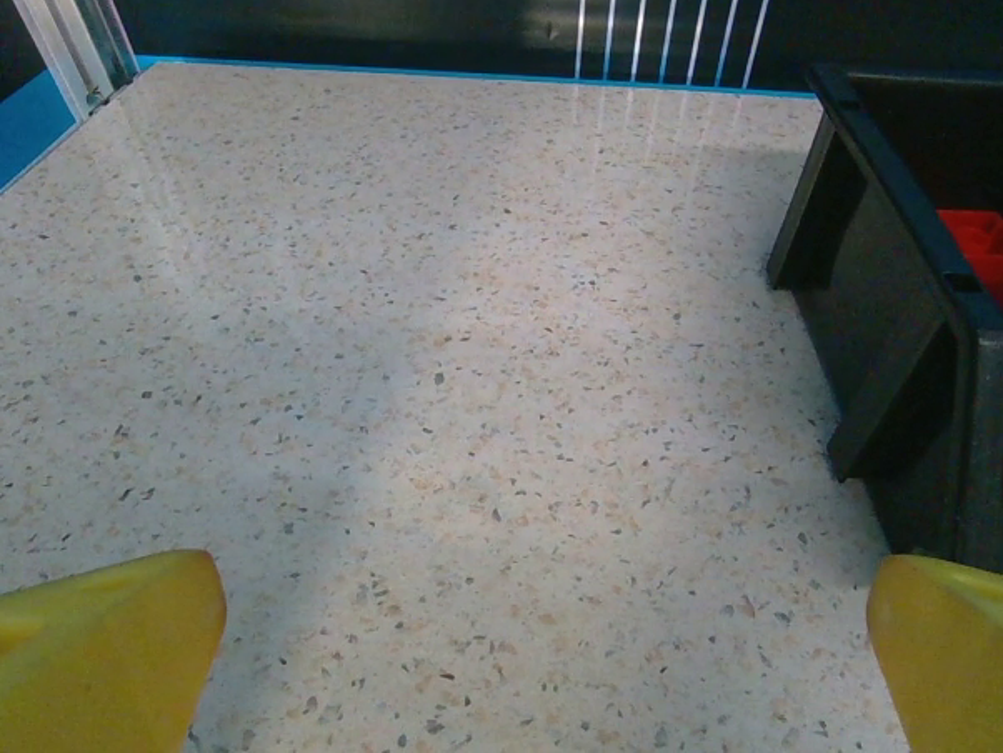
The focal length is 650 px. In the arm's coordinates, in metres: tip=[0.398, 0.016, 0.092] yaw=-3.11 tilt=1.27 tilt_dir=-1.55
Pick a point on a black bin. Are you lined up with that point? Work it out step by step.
Black bin: at (883, 322)
Where the gripper would land if lowered straight down: (524, 748)
Offset right in the image ~ 0.102 m
Offset up in the image ~ 0.103 m
Image right, in the arm's axes = (cos(yaw), sin(yaw)) = (cos(-3.11), sin(-3.11)) = (-1.000, -0.032)
Image up, in the arm's axes = (-sin(yaw), cos(yaw)) = (0.032, -1.000)
Move = offset right * image right + offset up * image up = 0.102 * (-1.000, -0.032) + 0.103 * (0.032, -1.000) = (-0.099, -0.106) m
Target = tip + move = (0.398, 0.016) + (-0.099, -0.106) = (0.299, -0.090) m
Distance to move = sqrt((-0.099)**2 + (-0.106)**2) = 0.145 m
Lined up (within 0.02 m)? 0.145 >= 0.02, so no
